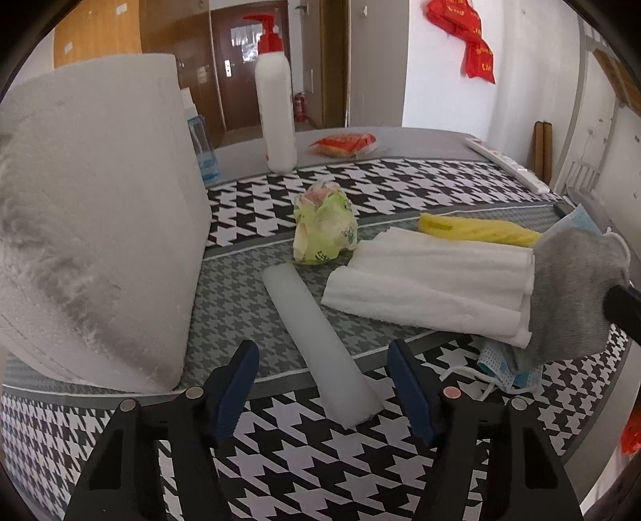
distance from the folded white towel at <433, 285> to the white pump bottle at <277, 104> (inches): 8.9
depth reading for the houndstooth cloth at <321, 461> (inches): 3.7
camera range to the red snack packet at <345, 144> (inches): 11.1
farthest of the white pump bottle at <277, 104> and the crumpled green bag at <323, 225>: white pump bottle
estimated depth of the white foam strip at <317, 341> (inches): 5.0
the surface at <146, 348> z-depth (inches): 3.4
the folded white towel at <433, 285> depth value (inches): 5.0
